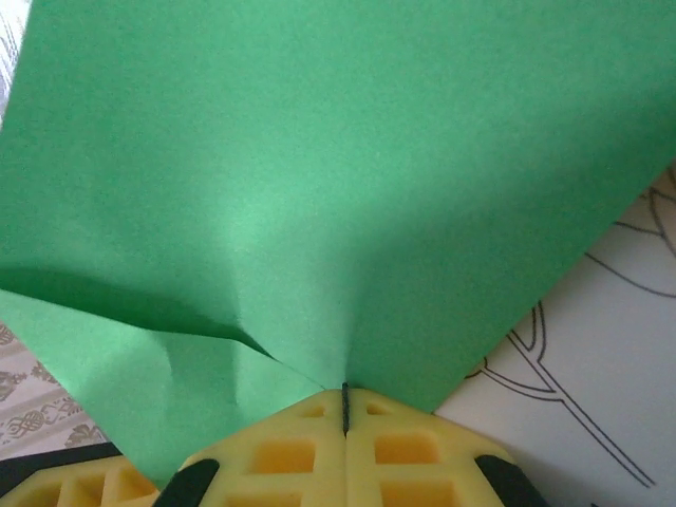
Does the end effector need a leftward or rightward shift to align with the bright-green creased paper sheet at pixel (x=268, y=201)?

left

